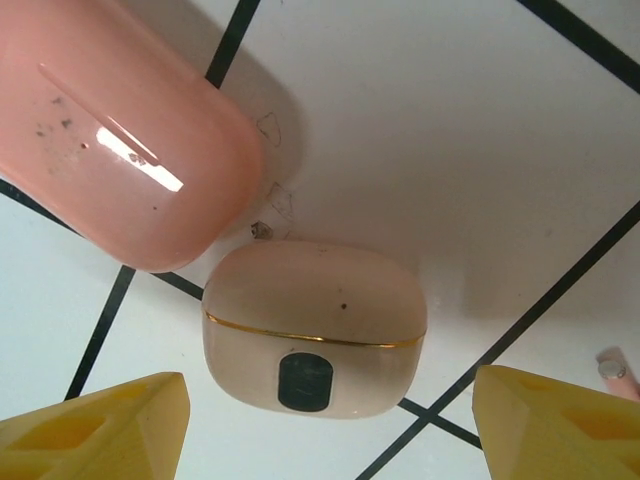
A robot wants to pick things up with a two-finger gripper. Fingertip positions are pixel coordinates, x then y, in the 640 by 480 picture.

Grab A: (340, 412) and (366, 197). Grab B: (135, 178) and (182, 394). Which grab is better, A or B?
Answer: A

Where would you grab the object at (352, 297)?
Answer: [[195, 364], [474, 273]]

